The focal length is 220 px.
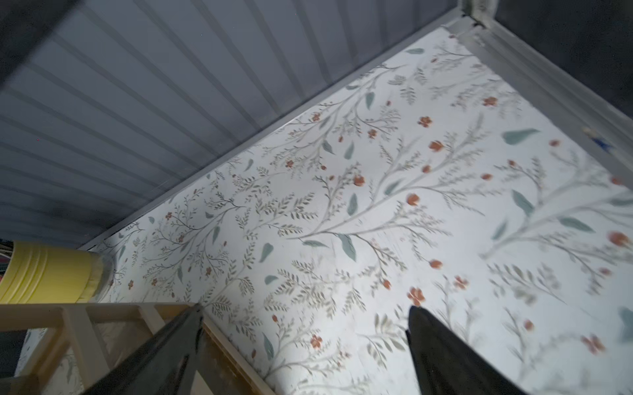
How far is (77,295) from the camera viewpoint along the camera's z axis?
43.0cm

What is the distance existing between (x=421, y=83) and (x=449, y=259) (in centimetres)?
23.7

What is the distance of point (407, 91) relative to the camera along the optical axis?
0.34 m

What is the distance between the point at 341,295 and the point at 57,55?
466mm

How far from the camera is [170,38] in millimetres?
304

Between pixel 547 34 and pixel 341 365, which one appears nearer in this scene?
pixel 341 365

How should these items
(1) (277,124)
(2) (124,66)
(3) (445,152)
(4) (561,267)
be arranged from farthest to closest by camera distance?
(1) (277,124) > (2) (124,66) > (3) (445,152) > (4) (561,267)

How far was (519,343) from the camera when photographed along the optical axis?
19.8cm

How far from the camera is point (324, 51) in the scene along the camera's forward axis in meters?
0.38

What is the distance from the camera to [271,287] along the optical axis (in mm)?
319

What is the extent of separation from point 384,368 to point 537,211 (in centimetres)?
21.7

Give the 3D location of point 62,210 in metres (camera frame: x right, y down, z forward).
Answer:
(-0.554, 0.034, 0.501)

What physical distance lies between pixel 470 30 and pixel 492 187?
25.0cm

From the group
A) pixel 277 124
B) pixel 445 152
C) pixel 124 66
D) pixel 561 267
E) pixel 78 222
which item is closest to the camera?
pixel 561 267

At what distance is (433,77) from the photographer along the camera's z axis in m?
0.32

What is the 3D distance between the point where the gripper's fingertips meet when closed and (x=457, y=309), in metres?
0.21

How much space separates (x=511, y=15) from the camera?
32.9cm

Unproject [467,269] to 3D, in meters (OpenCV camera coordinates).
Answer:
(0.168, 0.073, 0.231)

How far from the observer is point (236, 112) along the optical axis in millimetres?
421

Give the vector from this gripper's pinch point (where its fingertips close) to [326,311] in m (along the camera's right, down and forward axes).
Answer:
(0.023, 0.086, 0.181)

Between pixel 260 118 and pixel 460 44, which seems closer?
pixel 460 44

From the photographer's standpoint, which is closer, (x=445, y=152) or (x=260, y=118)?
(x=445, y=152)

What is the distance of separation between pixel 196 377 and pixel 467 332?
26.5cm

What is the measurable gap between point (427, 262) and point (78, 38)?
0.50 metres

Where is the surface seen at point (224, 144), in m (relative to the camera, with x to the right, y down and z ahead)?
(-0.175, -0.099, 0.470)

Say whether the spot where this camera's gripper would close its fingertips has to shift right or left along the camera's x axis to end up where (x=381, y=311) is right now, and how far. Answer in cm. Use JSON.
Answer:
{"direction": "right", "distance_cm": 8.4}

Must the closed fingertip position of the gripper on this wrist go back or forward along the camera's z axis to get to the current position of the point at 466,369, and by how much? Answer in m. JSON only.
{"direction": "back", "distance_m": 0.029}
